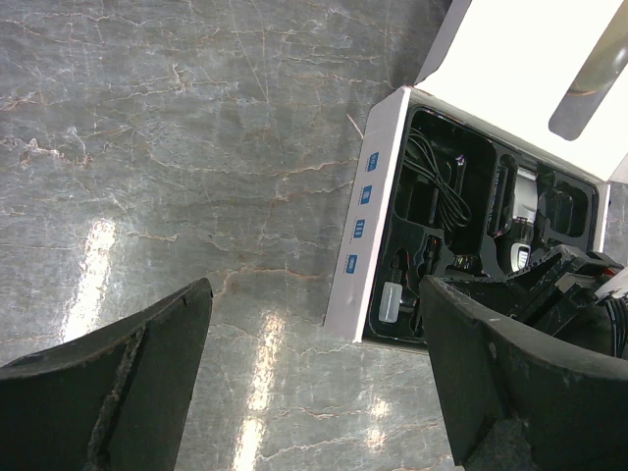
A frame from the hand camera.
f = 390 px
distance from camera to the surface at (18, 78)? 25.5 cm.
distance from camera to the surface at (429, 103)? 31.6 cm.
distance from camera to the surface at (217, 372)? 30.4 cm.
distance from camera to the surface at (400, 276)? 31.1 cm.
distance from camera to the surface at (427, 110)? 31.9 cm.
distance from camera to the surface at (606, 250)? 49.9 cm.
